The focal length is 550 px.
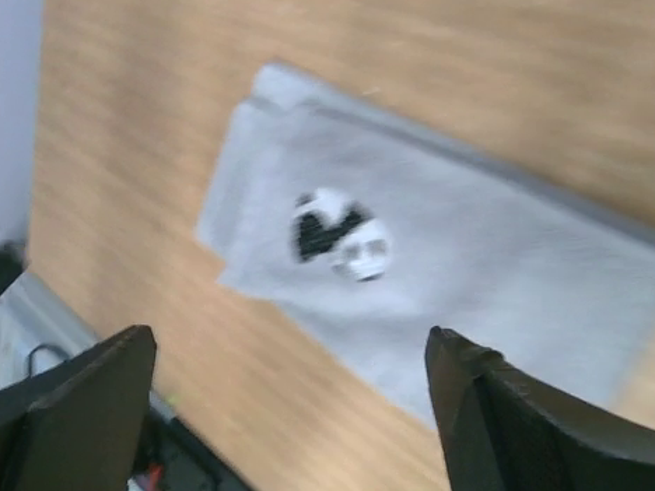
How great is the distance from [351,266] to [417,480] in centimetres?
14.0

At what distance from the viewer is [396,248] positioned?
0.290 meters

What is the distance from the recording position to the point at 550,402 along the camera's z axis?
94 mm

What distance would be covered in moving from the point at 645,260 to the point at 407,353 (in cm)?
11.8

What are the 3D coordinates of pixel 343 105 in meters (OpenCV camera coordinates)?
(0.009, -0.080, 0.321)

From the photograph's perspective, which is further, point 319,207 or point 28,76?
point 28,76

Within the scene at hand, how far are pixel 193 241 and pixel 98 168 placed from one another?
0.133m

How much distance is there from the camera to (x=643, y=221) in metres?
0.242

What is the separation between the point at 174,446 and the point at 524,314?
331 mm

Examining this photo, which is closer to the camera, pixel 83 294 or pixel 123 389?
pixel 123 389

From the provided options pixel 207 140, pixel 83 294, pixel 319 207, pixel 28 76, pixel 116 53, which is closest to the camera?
pixel 319 207

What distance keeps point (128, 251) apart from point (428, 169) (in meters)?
0.293

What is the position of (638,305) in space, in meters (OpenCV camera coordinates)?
(0.135, 0.026, 0.243)

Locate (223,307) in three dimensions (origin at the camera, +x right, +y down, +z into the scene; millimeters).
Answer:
(-79, 47, 409)

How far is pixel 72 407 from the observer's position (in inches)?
3.59

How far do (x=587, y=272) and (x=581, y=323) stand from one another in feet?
0.078

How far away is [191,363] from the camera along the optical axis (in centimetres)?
44.3

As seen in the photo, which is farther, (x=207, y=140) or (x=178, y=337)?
(x=178, y=337)

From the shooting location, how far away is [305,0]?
12.77 inches

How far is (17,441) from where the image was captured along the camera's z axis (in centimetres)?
7.4

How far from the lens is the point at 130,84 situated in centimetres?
43.2

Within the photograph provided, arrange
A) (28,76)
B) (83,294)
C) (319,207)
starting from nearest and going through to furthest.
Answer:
(319,207)
(83,294)
(28,76)

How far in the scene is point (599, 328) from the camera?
9.85 inches
